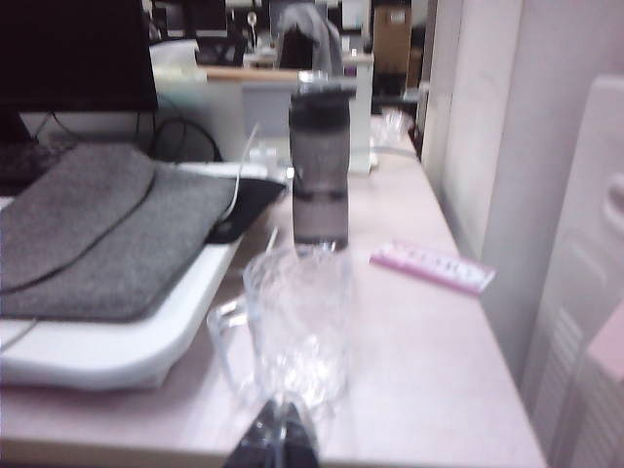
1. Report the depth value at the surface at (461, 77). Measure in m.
That's 0.717 m.
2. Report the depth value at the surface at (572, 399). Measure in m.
That's 0.457 m.
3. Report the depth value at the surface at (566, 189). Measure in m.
That's 0.472 m.
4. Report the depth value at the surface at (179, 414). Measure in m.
That's 0.326 m.
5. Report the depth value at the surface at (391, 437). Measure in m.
That's 0.306 m.
